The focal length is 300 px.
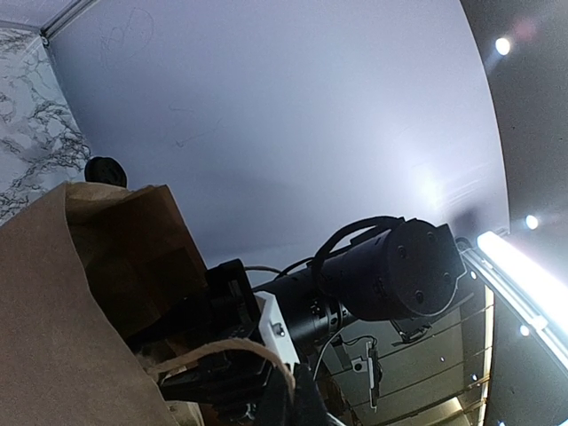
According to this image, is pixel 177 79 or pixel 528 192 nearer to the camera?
pixel 177 79

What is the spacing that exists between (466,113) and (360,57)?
11.97 inches

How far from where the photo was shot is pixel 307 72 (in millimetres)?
589

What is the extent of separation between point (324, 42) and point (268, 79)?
0.483 ft

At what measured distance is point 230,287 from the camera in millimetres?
184

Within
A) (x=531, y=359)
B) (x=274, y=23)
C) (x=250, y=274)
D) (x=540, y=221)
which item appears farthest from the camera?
(x=531, y=359)

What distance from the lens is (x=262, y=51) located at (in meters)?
0.567

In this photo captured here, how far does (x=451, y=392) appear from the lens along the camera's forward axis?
364.2 cm

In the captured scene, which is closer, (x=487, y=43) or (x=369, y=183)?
(x=369, y=183)

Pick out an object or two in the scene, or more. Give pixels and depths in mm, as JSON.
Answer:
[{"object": "bag handle", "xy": [222, 349], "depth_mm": 97}]

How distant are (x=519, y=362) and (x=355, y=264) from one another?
3980 mm

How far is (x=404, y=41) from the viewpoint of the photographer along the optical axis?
564mm

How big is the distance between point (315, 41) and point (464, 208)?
0.573 m

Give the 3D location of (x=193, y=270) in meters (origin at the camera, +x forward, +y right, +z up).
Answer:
(0.200, -0.067, -0.036)

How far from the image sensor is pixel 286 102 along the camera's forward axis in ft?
2.010

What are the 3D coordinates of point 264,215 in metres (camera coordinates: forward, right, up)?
(0.707, -0.058, 0.008)

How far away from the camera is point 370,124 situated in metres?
0.638

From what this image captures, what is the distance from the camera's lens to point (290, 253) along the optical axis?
749 mm
